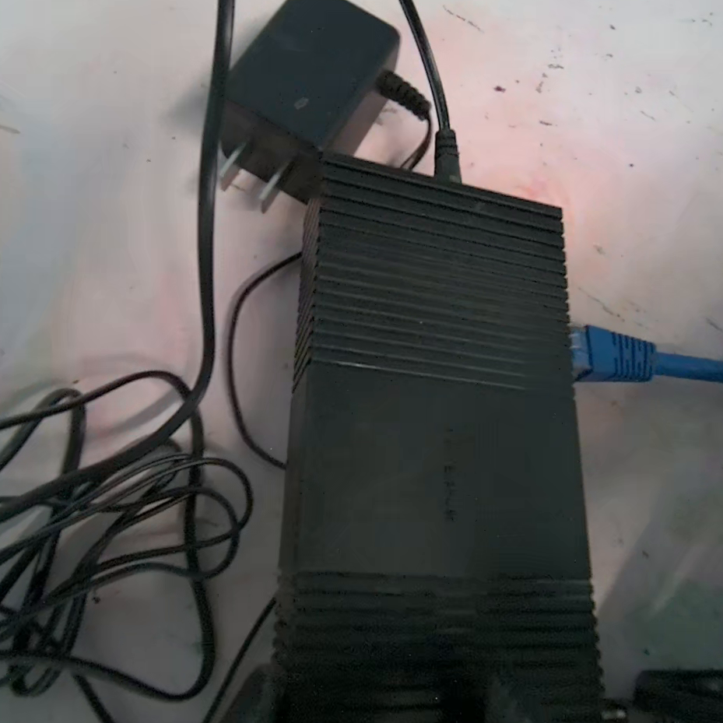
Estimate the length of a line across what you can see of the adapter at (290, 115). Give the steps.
Physical span ≈ 5.5 cm
Edge pixels: (256, 176), (354, 4)
Apparent span = √((354 − 256)² + (176 − 4)²) = 198 px
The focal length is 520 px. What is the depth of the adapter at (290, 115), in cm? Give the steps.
Distance from the camera = focal length × physical span ÷ apparent span = 520 × 5.5 ÷ 198 = 14.4 cm
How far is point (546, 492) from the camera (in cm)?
11.5
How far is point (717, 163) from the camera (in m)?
0.20
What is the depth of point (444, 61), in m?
0.19
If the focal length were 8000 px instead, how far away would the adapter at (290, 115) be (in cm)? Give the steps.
Distance from the camera = focal length × physical span ÷ apparent span = 8000 × 5.5 ÷ 198 = 222.2 cm
